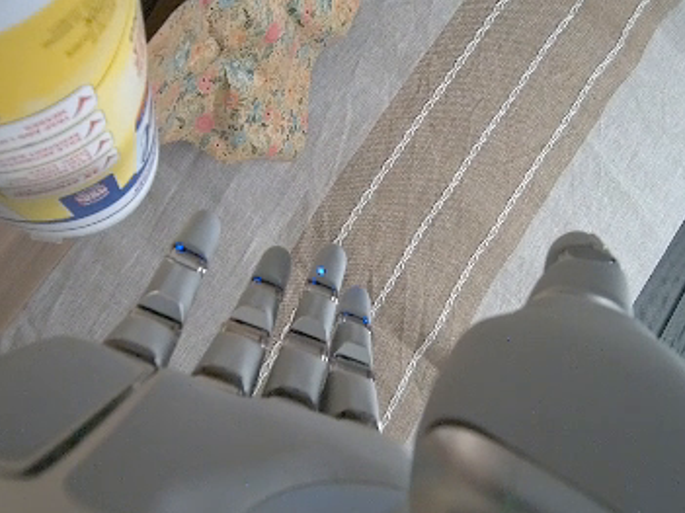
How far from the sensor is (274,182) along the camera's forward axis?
681 mm

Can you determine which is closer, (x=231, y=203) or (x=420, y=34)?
(x=231, y=203)

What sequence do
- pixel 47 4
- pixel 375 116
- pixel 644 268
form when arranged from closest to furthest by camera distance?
1. pixel 47 4
2. pixel 375 116
3. pixel 644 268

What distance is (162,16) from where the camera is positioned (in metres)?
0.36

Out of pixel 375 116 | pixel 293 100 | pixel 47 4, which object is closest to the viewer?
pixel 47 4

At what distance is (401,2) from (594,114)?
1.344 ft

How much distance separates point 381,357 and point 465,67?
48.0 cm

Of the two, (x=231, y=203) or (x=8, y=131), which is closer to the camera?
(x=8, y=131)

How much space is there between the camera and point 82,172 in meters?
0.18

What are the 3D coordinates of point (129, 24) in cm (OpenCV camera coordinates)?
(-6.8, -6.8, 14.6)

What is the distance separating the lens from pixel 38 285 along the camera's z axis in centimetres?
56.8

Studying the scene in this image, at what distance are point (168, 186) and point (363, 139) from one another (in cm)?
30.6

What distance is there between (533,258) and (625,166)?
0.26m

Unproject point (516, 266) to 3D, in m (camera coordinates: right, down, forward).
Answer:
(0.315, 0.019, 0.780)

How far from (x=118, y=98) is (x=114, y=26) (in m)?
0.03

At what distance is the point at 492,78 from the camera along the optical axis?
2.553 ft

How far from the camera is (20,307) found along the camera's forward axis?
0.56 metres

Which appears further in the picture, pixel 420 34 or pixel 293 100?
pixel 420 34

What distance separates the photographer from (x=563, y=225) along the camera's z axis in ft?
2.65

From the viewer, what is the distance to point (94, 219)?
235 mm

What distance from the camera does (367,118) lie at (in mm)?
722

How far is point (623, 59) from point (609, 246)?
1.077ft

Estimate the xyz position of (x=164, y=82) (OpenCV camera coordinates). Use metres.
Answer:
(-0.142, -0.127, 0.364)
